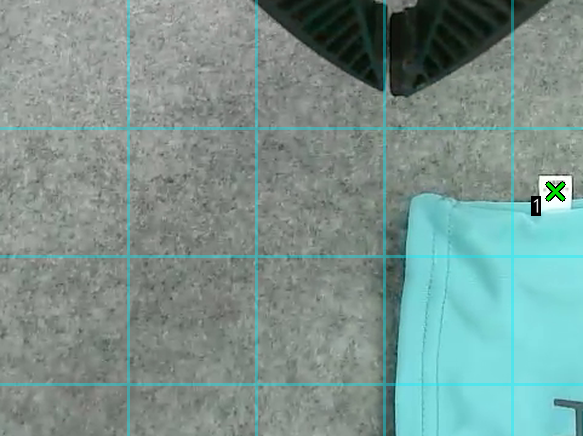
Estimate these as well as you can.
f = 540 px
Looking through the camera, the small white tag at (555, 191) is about 24.5 cm away.
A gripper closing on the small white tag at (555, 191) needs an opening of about 1.5 cm.
